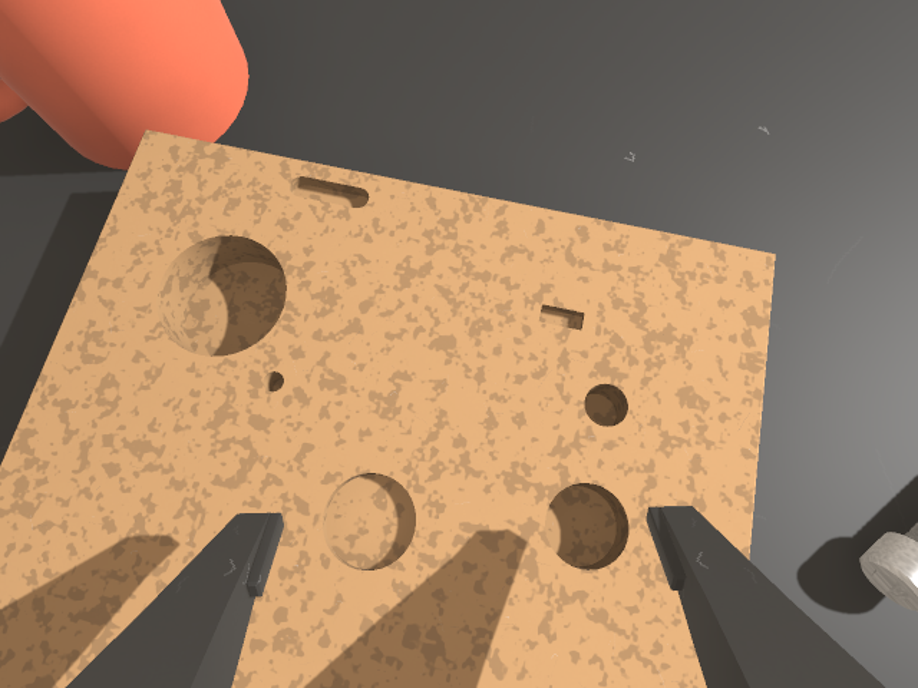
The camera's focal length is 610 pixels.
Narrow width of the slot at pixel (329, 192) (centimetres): 0.7
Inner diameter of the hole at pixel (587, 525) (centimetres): 2.1
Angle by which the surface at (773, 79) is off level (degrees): 0
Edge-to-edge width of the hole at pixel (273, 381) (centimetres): 0.5
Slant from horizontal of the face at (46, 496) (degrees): 0
